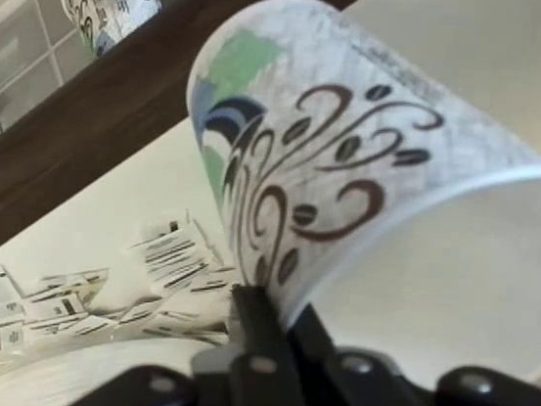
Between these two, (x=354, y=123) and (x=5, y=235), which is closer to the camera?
(x=354, y=123)

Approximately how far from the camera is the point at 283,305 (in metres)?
0.15

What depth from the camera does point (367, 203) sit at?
0.15 meters

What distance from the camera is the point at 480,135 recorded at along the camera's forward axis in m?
0.16

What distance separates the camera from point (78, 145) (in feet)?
1.01

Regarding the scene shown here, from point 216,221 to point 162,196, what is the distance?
45 mm

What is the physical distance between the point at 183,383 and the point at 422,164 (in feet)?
0.21

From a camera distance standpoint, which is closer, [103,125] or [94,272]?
[103,125]

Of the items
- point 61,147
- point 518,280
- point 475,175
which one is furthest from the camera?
point 61,147

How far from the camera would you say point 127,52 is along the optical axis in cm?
31.2

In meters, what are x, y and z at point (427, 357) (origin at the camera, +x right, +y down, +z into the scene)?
(0.043, 0.044, 0.212)

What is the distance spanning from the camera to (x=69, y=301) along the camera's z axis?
36.7 centimetres

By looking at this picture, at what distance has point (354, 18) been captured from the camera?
0.28 metres

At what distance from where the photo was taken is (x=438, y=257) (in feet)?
0.69

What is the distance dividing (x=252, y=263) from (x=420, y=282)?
6.3 centimetres

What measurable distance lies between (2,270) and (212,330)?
178mm

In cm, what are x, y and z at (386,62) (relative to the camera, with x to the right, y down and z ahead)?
(2.7, -3.4, 18.8)

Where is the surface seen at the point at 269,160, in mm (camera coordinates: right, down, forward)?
(-1, -10, 174)

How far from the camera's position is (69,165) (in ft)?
1.01

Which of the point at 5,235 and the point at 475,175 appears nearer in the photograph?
the point at 475,175

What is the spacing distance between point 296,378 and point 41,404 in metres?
0.29

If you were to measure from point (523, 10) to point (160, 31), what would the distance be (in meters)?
0.14

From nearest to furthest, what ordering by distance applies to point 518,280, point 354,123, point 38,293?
point 354,123 → point 518,280 → point 38,293
